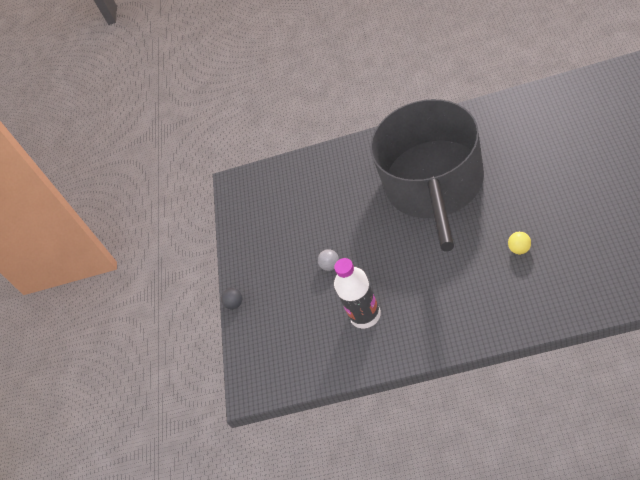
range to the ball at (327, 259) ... 1.5m
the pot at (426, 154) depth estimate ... 1.6m
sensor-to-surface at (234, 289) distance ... 1.5m
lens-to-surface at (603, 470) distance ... 2.1m
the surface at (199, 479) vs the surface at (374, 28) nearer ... the surface at (199, 479)
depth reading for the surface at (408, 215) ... 1.6m
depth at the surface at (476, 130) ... 1.5m
